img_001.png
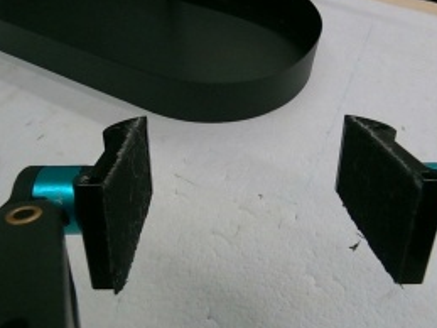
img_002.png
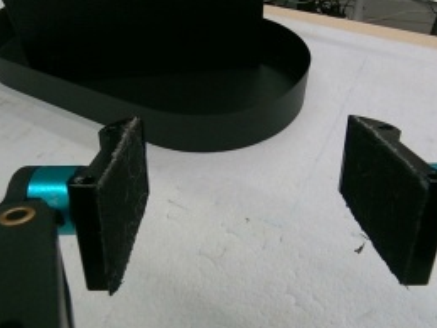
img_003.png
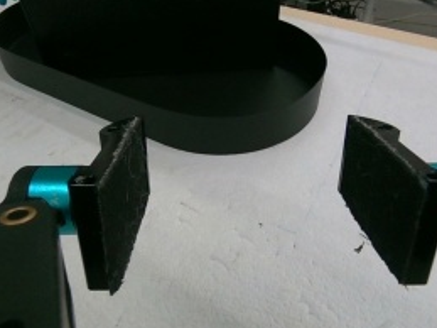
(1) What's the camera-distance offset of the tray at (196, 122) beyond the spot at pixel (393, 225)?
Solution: 13.2 centimetres.
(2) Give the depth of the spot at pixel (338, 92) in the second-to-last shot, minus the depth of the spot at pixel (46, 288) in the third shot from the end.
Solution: 22.9 centimetres.
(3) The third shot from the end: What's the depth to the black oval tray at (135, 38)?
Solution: 27.9 centimetres.
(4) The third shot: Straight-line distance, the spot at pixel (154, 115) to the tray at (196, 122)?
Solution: 2.9 centimetres.
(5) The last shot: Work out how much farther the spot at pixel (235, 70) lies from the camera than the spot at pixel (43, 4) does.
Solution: 4.6 centimetres.
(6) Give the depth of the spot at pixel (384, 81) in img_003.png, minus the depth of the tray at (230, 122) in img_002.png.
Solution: 7.4 centimetres.
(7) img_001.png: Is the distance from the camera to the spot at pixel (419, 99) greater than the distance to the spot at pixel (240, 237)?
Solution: Yes.
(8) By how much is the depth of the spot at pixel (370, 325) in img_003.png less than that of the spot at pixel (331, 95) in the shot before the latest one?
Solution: 12.4 centimetres.
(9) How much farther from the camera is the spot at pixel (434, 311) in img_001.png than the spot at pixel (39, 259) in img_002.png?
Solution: 9.0 centimetres.
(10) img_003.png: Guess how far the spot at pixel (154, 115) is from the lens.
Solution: 22.7 centimetres.
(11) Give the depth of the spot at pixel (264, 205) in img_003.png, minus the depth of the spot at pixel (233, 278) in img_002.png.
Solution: 3.2 centimetres.
